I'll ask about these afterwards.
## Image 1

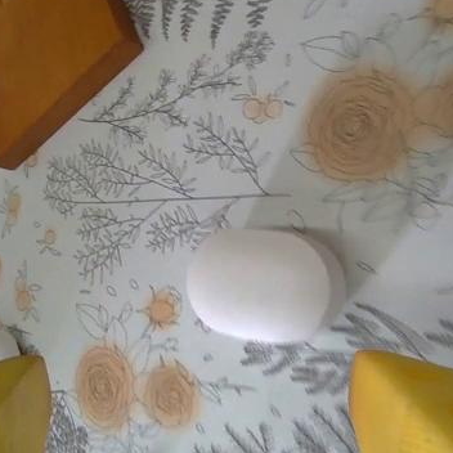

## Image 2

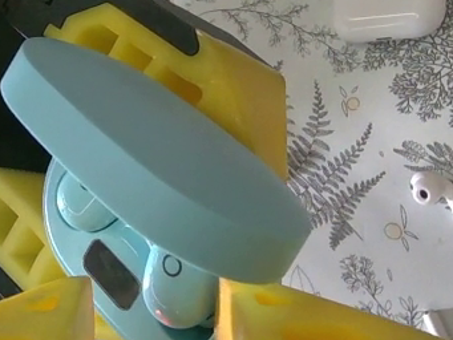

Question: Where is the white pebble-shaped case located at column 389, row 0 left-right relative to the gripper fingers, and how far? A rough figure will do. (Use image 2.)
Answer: right: 5 inches

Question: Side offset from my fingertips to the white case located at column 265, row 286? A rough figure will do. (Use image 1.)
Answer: right: 1 inch

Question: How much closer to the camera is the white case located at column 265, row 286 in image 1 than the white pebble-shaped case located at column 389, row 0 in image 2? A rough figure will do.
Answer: 4 inches

